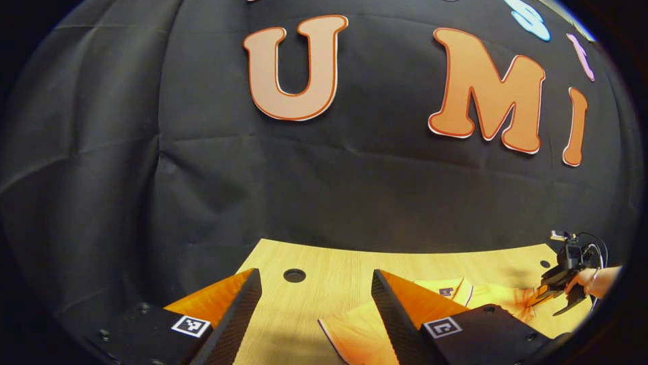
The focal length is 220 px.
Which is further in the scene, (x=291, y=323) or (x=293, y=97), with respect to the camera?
(x=293, y=97)

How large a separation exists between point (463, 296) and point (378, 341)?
0.248 metres

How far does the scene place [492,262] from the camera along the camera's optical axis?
501 mm

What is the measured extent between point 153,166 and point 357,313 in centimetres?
70.8

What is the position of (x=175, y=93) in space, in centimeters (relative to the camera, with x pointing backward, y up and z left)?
(-47.7, 29.7, 43.5)

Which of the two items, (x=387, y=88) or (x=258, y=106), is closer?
(x=387, y=88)

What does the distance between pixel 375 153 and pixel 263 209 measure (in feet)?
1.263

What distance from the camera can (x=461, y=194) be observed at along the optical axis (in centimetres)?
51.3

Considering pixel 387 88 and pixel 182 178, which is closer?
pixel 387 88

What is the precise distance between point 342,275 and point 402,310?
18.18 inches

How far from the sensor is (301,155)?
1.865 feet

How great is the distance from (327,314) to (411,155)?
45.7cm

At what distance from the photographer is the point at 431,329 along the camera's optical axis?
64 millimetres

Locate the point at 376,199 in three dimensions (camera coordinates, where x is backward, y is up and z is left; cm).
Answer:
(-56.5, -5.1, -13.9)

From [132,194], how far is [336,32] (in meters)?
0.731

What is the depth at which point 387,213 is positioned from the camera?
57.4 centimetres

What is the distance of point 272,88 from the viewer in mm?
523

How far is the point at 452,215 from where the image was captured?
539 mm

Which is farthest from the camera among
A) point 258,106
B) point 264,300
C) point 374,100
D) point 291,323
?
point 258,106

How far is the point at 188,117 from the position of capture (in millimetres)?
517

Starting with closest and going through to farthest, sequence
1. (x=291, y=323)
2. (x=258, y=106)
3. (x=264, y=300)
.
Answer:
1. (x=291, y=323)
2. (x=264, y=300)
3. (x=258, y=106)

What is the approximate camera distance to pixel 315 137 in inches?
21.33

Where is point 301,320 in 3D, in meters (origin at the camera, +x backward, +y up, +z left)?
(-0.358, -0.319, 0.043)
